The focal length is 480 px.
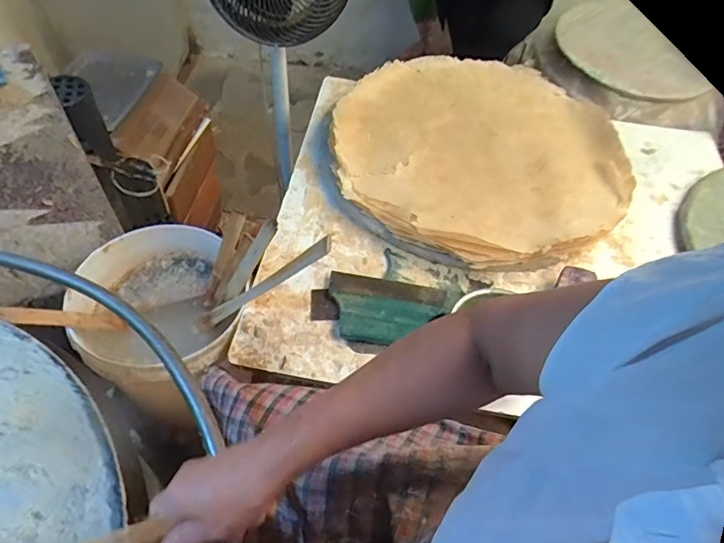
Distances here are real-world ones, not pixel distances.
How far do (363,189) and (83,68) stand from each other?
925 mm

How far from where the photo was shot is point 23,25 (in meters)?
1.320

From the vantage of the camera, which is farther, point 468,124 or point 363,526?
point 468,124

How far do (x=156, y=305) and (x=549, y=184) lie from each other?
0.776 meters

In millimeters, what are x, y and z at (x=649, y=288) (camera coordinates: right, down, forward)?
(153, 9, 258)

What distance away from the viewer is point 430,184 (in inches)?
37.70

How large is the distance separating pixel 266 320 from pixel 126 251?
0.348 metres

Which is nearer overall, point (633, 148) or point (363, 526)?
point (363, 526)

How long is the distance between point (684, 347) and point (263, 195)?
5.942 ft

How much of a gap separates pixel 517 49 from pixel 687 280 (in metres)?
1.756

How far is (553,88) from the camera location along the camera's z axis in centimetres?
117.3

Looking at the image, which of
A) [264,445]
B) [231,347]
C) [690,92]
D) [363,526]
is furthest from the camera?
[690,92]

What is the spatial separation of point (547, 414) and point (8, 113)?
0.860 meters

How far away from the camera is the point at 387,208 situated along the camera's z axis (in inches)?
34.98

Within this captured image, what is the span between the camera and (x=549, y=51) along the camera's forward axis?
6.636 ft

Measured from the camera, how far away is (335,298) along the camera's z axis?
807mm

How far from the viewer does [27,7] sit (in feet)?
4.312

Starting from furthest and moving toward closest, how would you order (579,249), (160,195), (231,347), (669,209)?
(160,195), (669,209), (579,249), (231,347)

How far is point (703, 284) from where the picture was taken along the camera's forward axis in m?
0.229

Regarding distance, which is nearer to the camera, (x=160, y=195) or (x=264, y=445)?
(x=264, y=445)

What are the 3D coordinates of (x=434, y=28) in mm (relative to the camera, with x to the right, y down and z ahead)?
(301, -1012, 2013)

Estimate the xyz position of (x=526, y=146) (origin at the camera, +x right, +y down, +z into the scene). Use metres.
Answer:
(0.352, -0.268, 1.037)

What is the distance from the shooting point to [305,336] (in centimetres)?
76.9
